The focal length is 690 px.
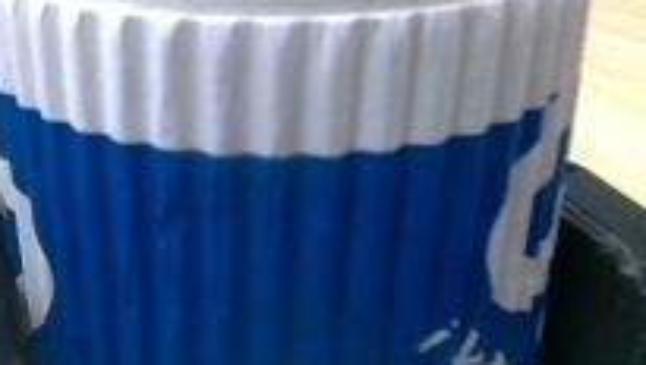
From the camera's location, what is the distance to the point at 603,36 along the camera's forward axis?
1.440 ft

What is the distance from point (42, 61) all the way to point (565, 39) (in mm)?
45

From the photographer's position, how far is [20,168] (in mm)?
61

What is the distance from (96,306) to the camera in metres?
0.061

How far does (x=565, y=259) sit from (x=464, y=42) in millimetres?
42

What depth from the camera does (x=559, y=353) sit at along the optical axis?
0.090 metres

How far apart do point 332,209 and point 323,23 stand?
1.5cm

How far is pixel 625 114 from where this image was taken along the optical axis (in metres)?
0.371

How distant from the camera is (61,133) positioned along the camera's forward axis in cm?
5.6

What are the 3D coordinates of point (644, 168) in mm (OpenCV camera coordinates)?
(141, -7, 335)

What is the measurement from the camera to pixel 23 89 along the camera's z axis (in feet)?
0.185

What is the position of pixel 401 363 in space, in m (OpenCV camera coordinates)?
(0.007, 0.016, 0.065)

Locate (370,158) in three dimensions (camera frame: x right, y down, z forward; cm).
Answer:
(0.4, -0.2, 5.6)

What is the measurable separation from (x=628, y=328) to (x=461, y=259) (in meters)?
0.027

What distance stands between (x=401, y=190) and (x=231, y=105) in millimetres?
16

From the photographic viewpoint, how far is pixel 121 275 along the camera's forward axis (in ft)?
0.193

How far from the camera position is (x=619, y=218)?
8.5 cm
